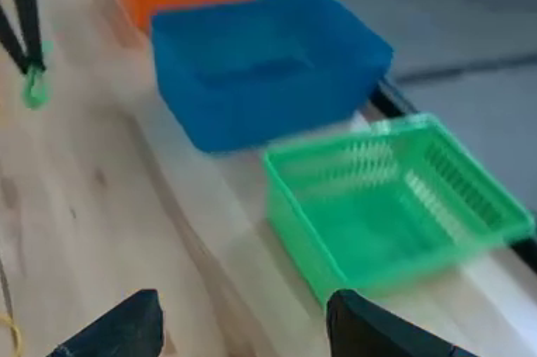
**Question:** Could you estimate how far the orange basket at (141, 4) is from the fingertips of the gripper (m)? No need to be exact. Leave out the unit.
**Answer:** 0.43

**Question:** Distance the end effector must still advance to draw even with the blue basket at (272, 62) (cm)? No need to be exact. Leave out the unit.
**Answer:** 41

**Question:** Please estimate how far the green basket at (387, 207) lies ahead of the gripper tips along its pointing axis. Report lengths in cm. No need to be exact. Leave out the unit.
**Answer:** 25

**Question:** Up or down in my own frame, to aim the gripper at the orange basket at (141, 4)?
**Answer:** up

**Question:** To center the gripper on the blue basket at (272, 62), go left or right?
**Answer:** right

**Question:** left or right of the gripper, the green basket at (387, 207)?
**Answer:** right

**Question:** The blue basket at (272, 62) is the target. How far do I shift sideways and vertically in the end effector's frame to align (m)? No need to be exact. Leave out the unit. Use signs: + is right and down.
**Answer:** [0.05, -0.05]

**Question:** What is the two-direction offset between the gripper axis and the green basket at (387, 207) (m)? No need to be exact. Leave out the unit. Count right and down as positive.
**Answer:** [0.13, 0.05]

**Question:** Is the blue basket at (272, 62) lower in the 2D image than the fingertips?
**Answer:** no

